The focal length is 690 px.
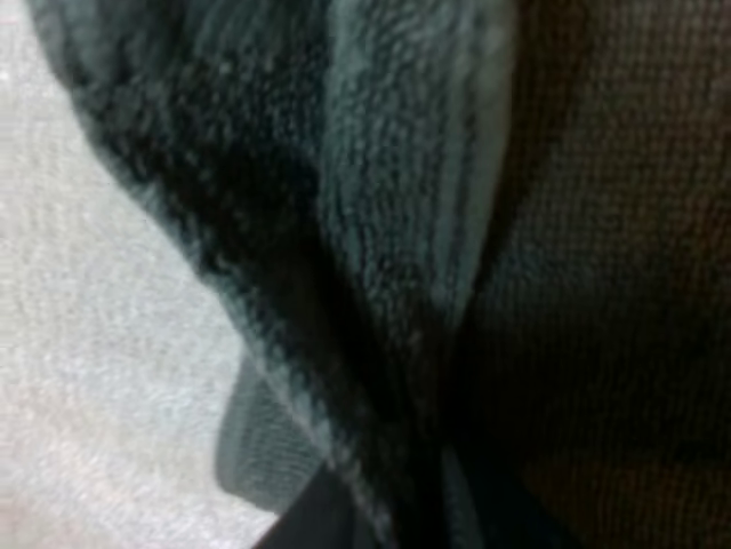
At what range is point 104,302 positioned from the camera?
0.779 ft

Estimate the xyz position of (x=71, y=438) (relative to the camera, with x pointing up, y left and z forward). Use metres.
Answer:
(-0.054, 0.107, 0.248)

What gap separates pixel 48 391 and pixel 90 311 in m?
0.04

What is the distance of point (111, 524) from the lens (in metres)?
0.25

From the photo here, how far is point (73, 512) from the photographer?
262 millimetres

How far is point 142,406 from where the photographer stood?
0.722 feet

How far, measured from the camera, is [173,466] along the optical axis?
0.771 ft

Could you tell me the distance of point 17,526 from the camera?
0.909 ft

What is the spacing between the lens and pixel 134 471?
239mm

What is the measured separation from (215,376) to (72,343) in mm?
54

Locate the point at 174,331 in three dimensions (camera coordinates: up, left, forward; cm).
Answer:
(-1.5, 6.5, 22.9)

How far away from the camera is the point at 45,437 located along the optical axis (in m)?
0.26

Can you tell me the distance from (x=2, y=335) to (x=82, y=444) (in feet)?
0.20

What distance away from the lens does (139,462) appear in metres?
0.24

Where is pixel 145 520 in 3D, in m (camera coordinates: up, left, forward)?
(-0.083, 0.080, 0.246)

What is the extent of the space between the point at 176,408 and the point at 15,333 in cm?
8.4
